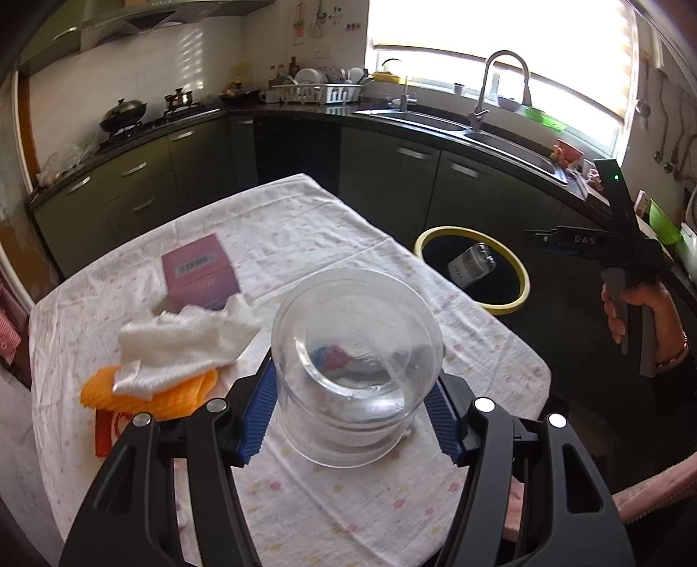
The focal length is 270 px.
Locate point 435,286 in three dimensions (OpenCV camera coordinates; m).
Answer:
(0.112, -0.001, 0.325)

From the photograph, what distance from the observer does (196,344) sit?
18.2cm

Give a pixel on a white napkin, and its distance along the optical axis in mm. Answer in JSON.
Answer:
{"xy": [183, 344], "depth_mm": 178}

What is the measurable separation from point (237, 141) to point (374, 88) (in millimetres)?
846

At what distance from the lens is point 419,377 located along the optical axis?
0.083 meters

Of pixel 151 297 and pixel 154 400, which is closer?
pixel 154 400

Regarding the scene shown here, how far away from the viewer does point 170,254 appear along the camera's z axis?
0.868 feet

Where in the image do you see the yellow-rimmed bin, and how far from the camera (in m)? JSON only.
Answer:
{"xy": [508, 282], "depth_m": 0.468}

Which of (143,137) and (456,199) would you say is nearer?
(456,199)

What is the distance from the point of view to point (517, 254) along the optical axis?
2.349ft

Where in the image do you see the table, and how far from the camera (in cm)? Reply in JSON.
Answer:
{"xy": [331, 501], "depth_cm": 15.5}

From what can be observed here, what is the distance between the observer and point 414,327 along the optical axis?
0.300 feet

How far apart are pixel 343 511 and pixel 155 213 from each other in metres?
1.609

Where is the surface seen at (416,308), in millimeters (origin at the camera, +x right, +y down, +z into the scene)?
(26, 8, 96)

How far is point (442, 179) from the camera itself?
2.481ft

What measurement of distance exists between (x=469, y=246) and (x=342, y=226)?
0.296m

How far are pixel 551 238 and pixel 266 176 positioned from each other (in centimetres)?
140.7

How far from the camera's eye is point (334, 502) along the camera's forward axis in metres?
0.154

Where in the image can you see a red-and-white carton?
[107,429]

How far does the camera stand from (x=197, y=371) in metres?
0.164

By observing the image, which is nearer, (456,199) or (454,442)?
(454,442)

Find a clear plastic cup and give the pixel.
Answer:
[355, 367]

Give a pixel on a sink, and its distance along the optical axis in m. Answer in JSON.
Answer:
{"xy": [499, 142], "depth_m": 0.851}
